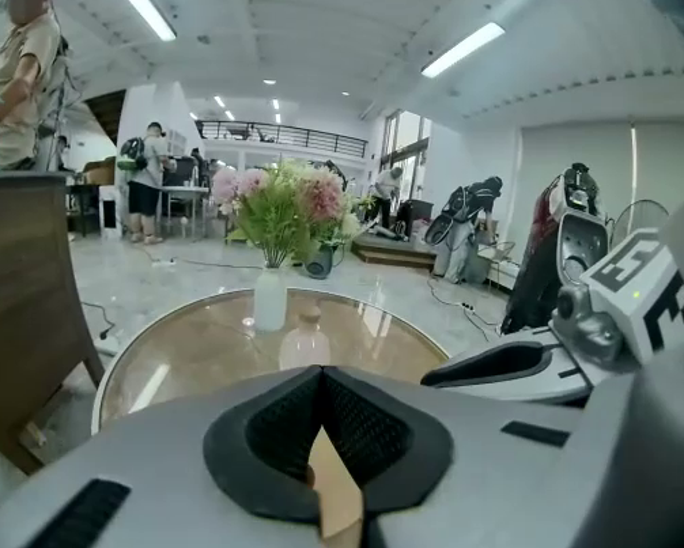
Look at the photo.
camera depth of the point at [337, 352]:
0.415 meters
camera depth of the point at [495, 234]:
2.919 meters
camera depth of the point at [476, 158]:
3.217 meters
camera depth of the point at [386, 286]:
2.211 meters
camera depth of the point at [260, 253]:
2.444 meters
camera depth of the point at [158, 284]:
1.204 meters
